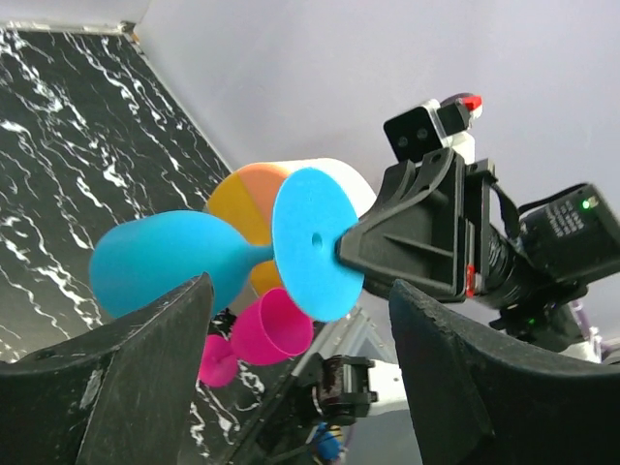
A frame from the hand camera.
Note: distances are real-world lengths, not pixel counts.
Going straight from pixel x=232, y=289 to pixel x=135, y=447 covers 13.7 centimeters.
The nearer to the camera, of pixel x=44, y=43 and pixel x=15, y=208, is pixel x=15, y=208.
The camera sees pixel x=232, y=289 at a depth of 21.9 centimeters.
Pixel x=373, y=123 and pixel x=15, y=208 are 53.6 centimeters apart.
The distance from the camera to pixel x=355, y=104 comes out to 65.1 centimeters.
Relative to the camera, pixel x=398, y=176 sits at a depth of 26.9 centimeters.
